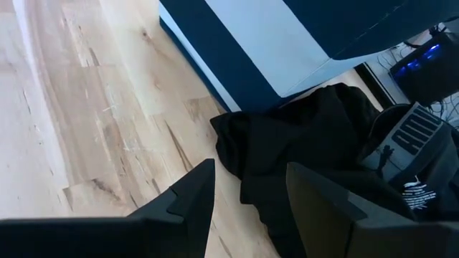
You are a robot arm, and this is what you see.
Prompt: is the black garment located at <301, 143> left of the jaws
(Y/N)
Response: N

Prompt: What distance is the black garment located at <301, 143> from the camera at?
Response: 9.2 inches

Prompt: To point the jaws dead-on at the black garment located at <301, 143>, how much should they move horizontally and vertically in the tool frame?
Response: 2.4 inches right, then 1.5 inches down

